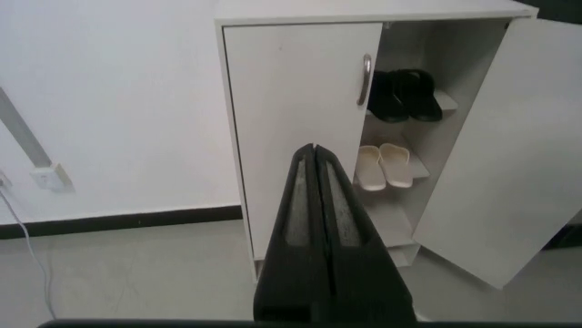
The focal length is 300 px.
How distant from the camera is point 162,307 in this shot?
2.706ft

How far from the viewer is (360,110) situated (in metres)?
0.514

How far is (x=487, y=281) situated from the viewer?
748 mm

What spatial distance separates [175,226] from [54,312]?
37.6 centimetres

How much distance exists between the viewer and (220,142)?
833mm

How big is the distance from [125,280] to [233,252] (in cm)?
31.8

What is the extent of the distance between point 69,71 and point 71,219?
1.674 feet

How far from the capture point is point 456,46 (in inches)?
24.29

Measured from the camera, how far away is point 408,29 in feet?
2.309

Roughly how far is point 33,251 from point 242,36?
101.2 centimetres

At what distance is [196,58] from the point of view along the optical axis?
0.680 metres

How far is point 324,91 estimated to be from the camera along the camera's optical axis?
47.8cm

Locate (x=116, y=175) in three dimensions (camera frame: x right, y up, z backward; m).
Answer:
(-0.502, -0.020, -0.859)

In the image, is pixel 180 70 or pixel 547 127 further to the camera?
pixel 180 70

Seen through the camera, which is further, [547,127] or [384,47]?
[384,47]

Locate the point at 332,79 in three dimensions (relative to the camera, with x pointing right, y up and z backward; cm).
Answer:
(6.5, 13.8, -46.7)

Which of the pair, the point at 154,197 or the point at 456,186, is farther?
the point at 154,197

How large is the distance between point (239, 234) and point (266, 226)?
34.1 cm

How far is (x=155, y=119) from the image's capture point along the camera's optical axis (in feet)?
2.498

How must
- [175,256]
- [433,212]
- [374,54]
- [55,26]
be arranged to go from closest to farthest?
[374,54], [55,26], [433,212], [175,256]

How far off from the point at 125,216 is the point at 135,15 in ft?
2.034

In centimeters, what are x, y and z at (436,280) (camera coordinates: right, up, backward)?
(44.5, -34.0, -90.8)

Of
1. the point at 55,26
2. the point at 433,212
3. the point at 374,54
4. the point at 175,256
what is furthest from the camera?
the point at 175,256
